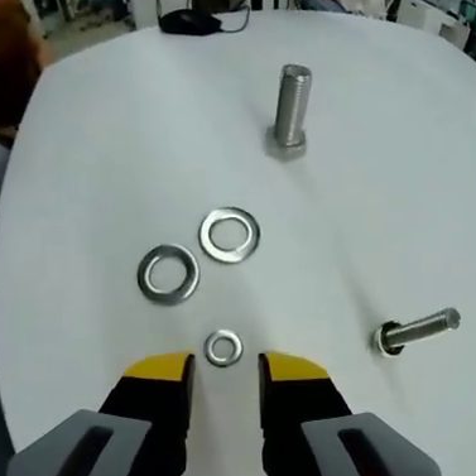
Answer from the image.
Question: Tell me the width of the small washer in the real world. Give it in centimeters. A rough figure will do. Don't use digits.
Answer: two centimetres

